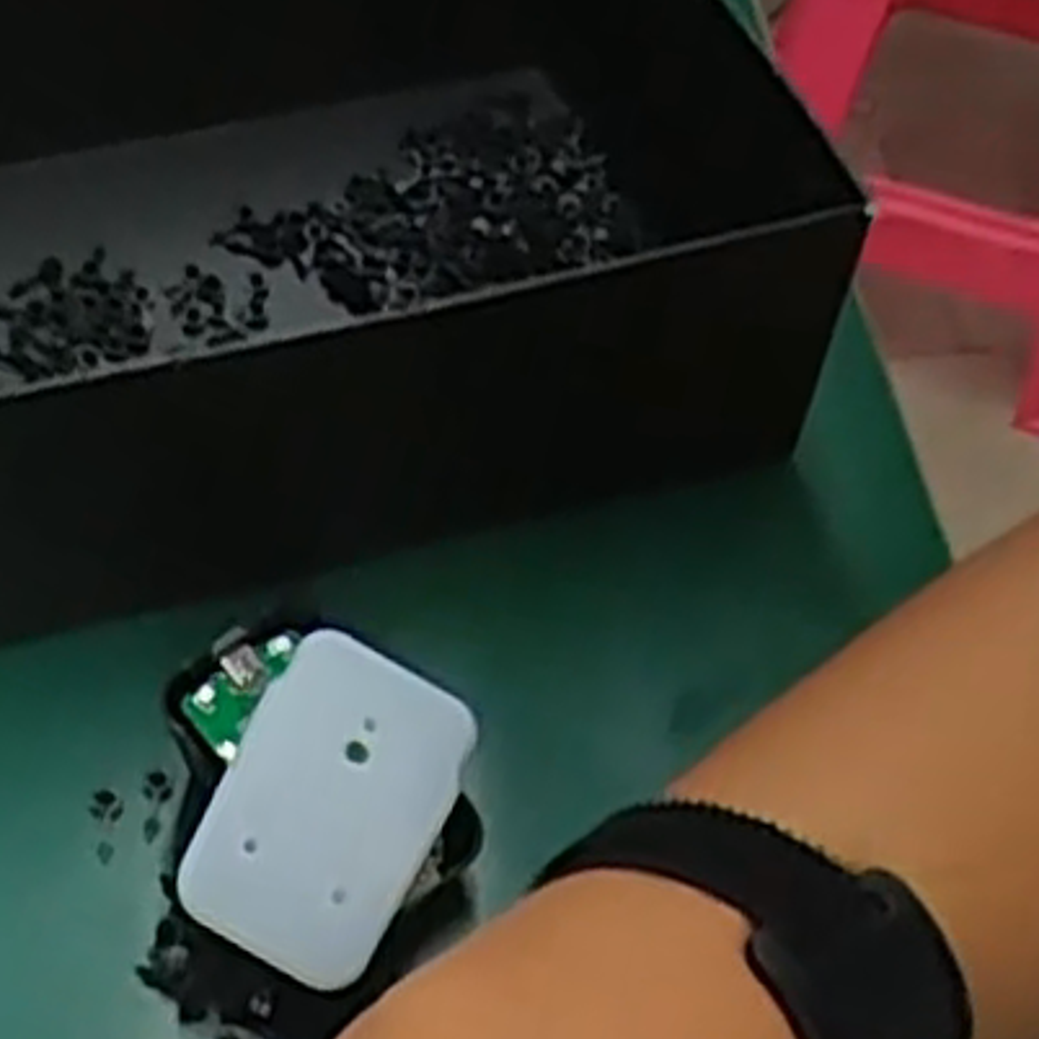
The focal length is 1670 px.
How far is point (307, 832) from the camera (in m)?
0.344
